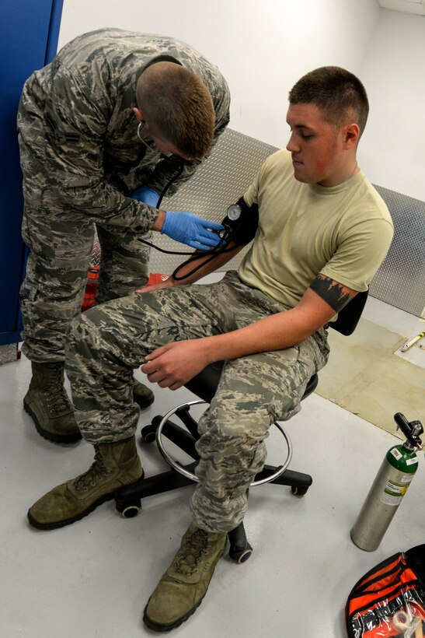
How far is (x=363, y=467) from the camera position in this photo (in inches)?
84.7

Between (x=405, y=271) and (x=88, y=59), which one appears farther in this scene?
(x=405, y=271)

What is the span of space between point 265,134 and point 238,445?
3143 mm

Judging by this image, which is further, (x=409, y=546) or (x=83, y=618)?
(x=409, y=546)

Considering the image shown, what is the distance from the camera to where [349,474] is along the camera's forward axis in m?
2.08

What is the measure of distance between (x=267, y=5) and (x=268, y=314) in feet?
8.90

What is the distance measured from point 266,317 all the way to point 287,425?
0.94m

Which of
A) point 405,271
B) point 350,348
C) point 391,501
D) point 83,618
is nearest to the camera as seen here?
point 83,618

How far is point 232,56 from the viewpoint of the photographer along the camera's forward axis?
318cm

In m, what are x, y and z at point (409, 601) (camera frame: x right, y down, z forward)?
(0.57, 0.82, 1.41)

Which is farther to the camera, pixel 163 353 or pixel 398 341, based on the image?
pixel 398 341

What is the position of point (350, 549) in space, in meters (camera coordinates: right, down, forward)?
(0.48, 0.81, 1.71)

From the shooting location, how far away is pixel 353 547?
67.7 inches

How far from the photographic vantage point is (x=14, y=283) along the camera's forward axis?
2.03m

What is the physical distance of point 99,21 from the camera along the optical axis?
234 cm

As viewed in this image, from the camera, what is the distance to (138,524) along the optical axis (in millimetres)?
1575

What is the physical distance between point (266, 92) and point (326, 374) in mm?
2158

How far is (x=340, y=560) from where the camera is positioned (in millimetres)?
1650

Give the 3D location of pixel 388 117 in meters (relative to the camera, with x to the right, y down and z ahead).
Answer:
(1.68, -1.93, 4.62)

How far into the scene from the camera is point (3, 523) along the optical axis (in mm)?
1445

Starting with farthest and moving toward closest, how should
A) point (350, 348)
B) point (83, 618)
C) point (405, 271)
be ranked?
point (405, 271)
point (350, 348)
point (83, 618)

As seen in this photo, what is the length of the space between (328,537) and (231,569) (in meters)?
0.42

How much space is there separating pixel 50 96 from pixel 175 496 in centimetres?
136
